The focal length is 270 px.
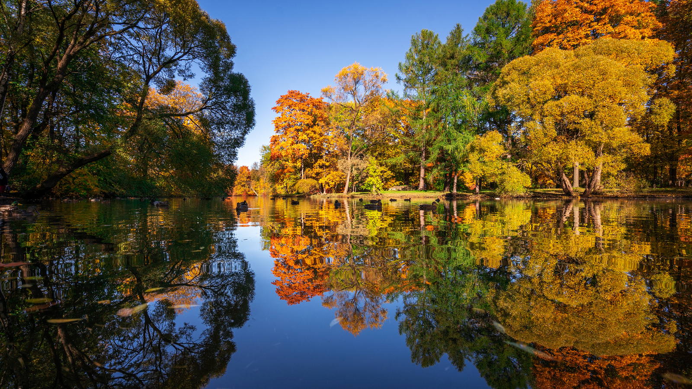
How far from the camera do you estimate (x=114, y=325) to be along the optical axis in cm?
196

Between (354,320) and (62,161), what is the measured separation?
1518cm

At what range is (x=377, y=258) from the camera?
3939 millimetres

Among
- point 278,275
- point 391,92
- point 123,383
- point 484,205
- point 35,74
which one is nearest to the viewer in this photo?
point 123,383

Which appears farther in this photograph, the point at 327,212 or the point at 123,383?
the point at 327,212

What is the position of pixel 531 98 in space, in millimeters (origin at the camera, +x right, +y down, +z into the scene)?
(13791, -7161, 19828)

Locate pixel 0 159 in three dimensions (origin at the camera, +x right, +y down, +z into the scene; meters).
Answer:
(-13.08, -1.34, 10.09)

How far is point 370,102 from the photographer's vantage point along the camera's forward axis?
31453 millimetres

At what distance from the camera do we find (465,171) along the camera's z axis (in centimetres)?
3472

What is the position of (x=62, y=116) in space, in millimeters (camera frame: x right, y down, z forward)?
(-12143, -3349, 11430)

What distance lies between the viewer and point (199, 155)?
40.9ft

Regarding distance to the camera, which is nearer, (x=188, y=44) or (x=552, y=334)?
(x=552, y=334)

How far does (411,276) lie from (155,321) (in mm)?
2490

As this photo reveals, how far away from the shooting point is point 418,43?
3047 centimetres

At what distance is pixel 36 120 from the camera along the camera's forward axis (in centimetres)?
1089

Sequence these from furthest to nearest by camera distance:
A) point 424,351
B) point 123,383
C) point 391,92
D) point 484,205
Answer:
point 391,92 → point 484,205 → point 424,351 → point 123,383

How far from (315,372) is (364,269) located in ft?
6.17

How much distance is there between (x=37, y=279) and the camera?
112 inches

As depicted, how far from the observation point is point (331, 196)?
3141 centimetres

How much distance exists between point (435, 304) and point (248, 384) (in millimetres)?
1637

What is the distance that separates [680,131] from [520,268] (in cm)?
3309

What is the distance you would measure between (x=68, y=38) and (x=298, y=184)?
24037mm

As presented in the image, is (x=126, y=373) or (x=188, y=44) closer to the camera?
(x=126, y=373)
